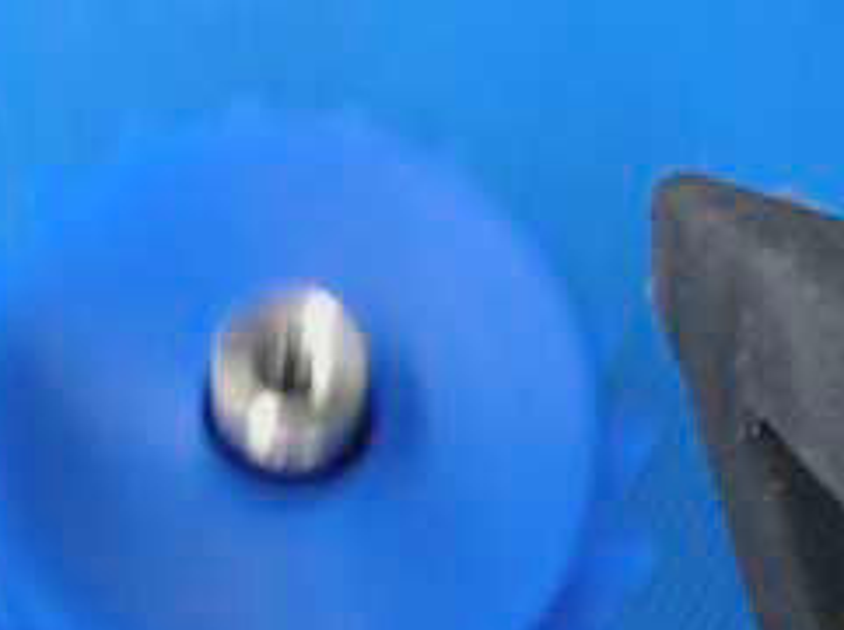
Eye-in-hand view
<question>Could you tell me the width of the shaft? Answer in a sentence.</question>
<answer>A gripper closing on the shaft needs an opening of about 1.2 cm.</answer>
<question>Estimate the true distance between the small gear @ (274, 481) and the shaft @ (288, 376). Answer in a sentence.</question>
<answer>The small gear and the shaft are 0.8 cm apart.</answer>
